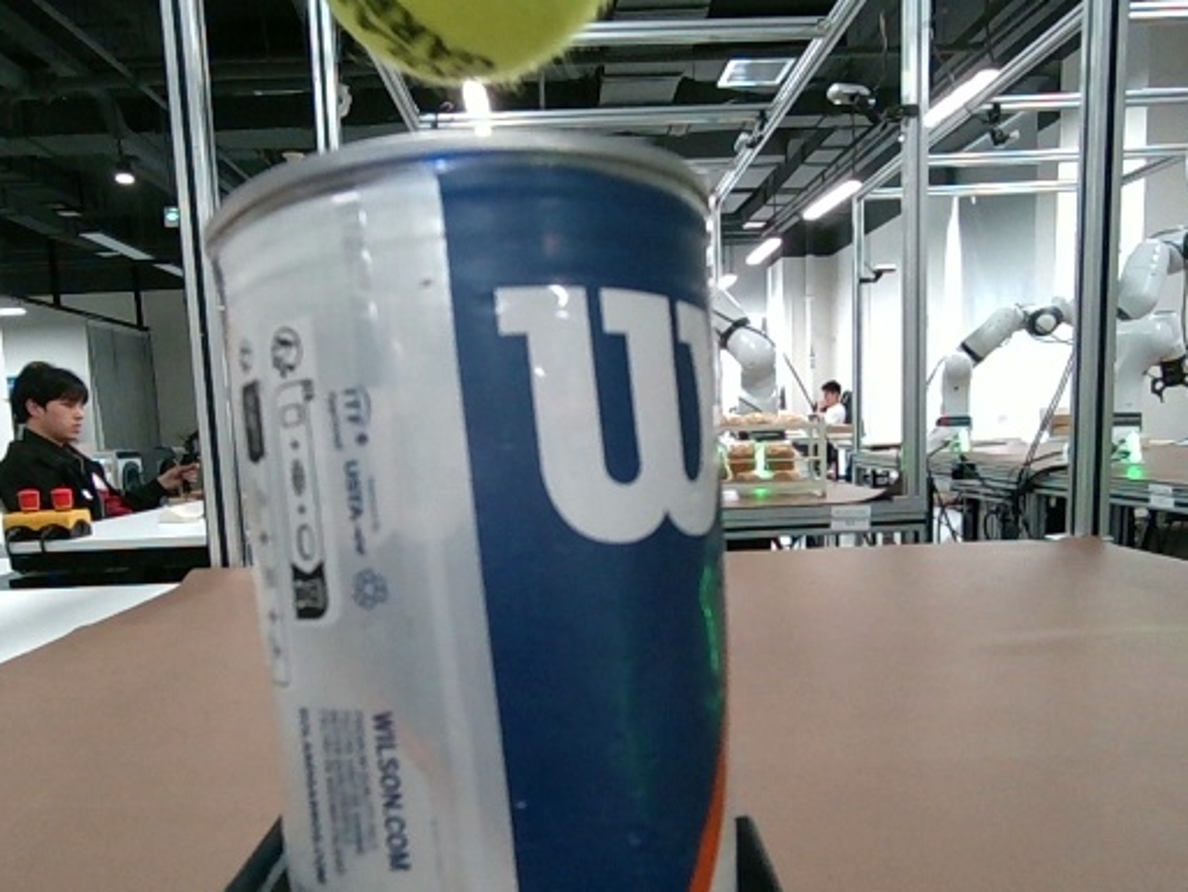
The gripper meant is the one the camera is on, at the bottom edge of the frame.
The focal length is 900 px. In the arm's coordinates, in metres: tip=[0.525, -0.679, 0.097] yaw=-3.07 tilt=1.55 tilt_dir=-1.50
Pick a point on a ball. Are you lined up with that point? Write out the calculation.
Ball: pixel (468, 15)
Spot straight below the gripper: below the picture
Gap right in the picture: about 0.000 m
Gap up in the picture: about 0.011 m
Picture right, in the arm's axes = (cos(yaw), sin(yaw)) = (cos(-3.07), sin(-3.07)) = (-0.997, -0.072)
Picture up, in the arm's axes = (-sin(yaw), cos(yaw)) = (0.072, -0.997)
Move = gap right * picture right + gap up * picture up = 0.000 * (-0.997, -0.072) + 0.011 * (0.072, -0.997) = (0.001, -0.011) m
Target = tip + move = (0.525, -0.679) + (0.001, -0.011) = (0.526, -0.690) m
Length of the move = sqrt(0.001^2 + (-0.011)^2) = 0.011 m
Lined up (within 0.02 m)? 0.011 < 0.02, so yes
